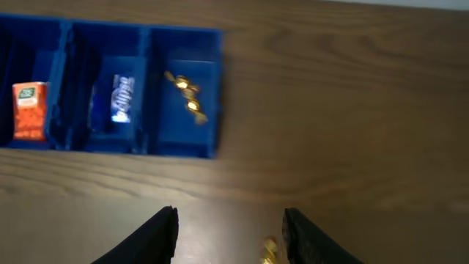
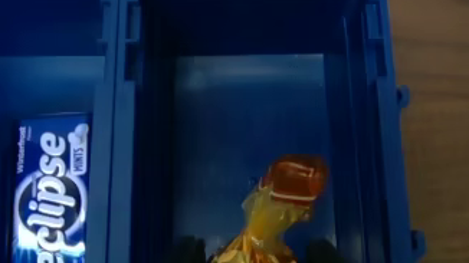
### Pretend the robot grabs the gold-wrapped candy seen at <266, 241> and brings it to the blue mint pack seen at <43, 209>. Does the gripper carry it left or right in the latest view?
left

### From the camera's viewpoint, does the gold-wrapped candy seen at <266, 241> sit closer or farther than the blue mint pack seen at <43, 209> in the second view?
closer

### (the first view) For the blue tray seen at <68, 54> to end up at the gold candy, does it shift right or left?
right

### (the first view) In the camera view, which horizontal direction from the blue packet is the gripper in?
right

